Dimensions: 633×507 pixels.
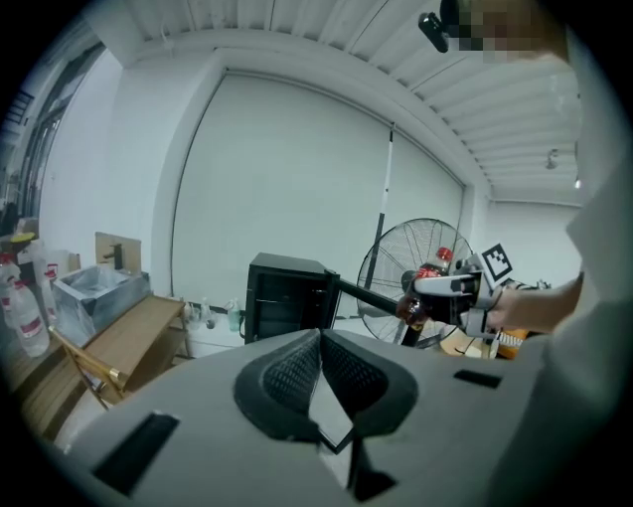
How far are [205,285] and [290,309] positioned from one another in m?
0.710

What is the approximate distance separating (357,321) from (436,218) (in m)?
1.645

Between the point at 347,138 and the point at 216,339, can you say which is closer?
the point at 216,339

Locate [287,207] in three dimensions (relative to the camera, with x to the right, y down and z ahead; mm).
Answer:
(-218, -351, 1098)

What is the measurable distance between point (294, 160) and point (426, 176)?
159.9 centimetres

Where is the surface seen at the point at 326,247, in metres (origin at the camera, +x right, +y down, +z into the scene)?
(0.082, -0.054, 1.232)

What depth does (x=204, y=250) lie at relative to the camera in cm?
96.8

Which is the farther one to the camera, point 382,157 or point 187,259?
point 382,157

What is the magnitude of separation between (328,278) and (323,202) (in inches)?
28.95

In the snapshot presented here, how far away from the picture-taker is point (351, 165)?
1186 mm

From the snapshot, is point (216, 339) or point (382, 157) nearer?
point (216, 339)

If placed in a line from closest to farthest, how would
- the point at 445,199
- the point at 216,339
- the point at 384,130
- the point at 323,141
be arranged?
the point at 216,339 < the point at 323,141 < the point at 384,130 < the point at 445,199

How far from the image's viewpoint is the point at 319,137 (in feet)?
3.523

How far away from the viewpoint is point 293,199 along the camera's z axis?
1101 mm

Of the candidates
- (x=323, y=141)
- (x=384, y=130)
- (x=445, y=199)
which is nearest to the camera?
(x=323, y=141)

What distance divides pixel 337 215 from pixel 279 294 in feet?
2.638

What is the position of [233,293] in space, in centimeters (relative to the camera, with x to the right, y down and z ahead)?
(-65.4, 31.7, 107.3)

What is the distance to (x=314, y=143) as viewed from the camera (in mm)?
1072

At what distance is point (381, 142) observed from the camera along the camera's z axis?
1.236m

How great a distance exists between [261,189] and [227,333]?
1105 millimetres

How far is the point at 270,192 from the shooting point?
3.434 ft

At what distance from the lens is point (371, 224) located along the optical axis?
132.3 cm

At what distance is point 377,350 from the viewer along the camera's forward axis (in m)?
0.071
